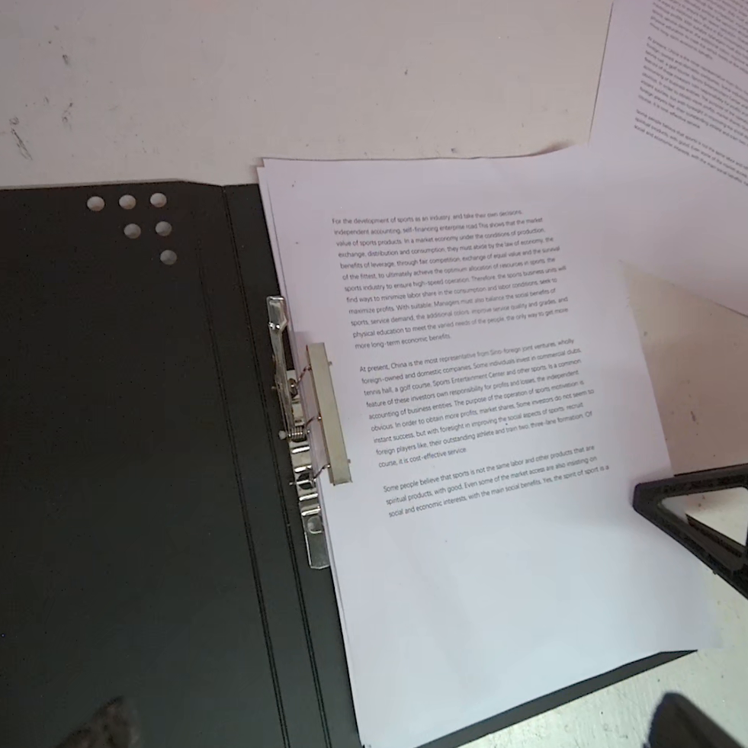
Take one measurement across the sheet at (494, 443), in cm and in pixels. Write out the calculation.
True span ≈ 30.7 cm
Endpoints: (444, 160), (540, 694)
Span in the image = sqrt((540 - 444)^2 + (694 - 160)^2) = 543 px
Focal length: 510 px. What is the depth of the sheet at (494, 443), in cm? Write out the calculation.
Depth = focal length * true span / span in the image = 510 * 30.7 / 543 = 28.8 cm
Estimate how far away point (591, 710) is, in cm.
29.6
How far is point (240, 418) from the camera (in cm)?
26.8
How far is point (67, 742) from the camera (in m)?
0.081
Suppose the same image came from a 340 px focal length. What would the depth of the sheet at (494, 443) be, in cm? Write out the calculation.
Depth = focal length * true span / span in the image = 340 * 30.7 / 543 = 19.2 cm
